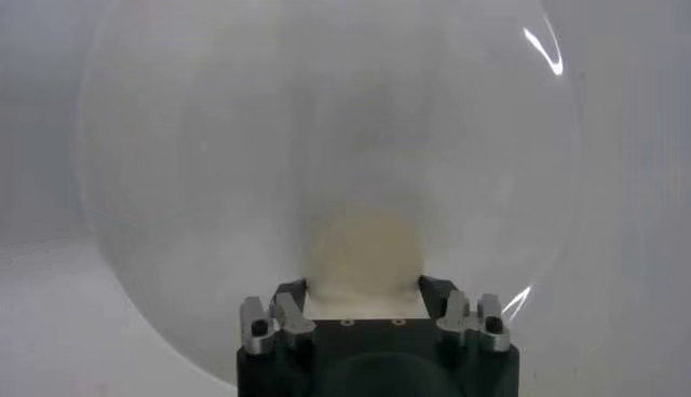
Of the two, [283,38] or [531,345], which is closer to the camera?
[283,38]

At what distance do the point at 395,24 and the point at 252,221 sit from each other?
0.155m

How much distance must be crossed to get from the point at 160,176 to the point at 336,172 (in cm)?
10.3

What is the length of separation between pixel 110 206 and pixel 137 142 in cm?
3.8

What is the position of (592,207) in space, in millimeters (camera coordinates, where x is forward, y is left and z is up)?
(294, -203, -2)

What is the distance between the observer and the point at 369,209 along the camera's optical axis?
23.8 cm

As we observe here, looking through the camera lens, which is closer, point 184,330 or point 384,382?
point 384,382

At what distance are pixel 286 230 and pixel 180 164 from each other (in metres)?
0.073

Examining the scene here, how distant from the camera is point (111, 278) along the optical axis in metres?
0.200

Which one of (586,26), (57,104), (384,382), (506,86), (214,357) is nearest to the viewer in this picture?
(384,382)

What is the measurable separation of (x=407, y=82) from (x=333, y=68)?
0.051 m

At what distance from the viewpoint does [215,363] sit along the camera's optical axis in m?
0.222

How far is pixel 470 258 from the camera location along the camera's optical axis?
26.2 centimetres

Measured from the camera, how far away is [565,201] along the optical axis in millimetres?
274

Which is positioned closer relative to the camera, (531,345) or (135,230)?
(135,230)

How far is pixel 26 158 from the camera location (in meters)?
0.191

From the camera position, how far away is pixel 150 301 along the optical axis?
0.683ft

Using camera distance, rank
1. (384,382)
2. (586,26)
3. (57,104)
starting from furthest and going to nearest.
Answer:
(586,26), (57,104), (384,382)

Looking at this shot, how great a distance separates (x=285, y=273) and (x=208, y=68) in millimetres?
130

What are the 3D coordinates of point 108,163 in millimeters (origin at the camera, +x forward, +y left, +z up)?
(189, 129, 22)

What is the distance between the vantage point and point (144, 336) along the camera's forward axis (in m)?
0.214

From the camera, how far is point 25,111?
188 millimetres

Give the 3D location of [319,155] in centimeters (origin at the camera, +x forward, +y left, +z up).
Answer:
(22.6, 1.8, 3.1)
